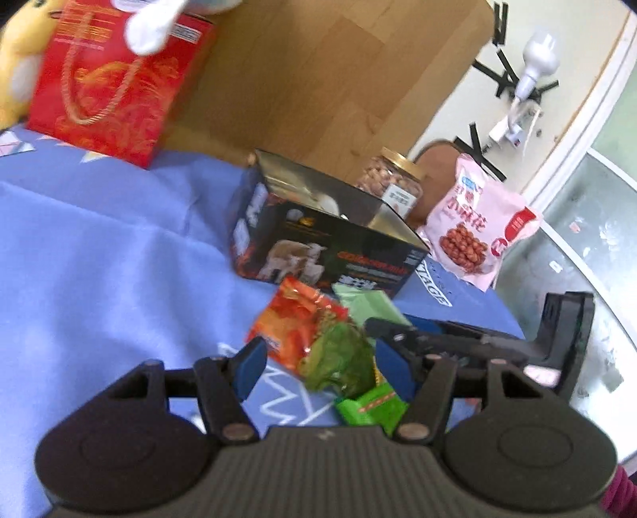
Checking: how far is point (491, 158) from the orange packet at (294, 327)?
(A) 994 mm (B) 642 mm (C) 1540 mm
B
So how much further back is point (578, 230) than point (412, 93), then?
(A) 110 mm (B) 178 mm
A
What depth does the camera see the dark green packet at (339, 354) at?
(A) 232 mm (B) 362 mm
A
Farther one, point (491, 158) or the orange packet at (294, 327)?
(A) the orange packet at (294, 327) (B) point (491, 158)
B
Estimate depth: point (91, 214).
(A) 97 mm (B) 197 mm
B
Please identify which of point (423, 119) and point (284, 499) is nearest the camera.
(A) point (423, 119) (B) point (284, 499)
B
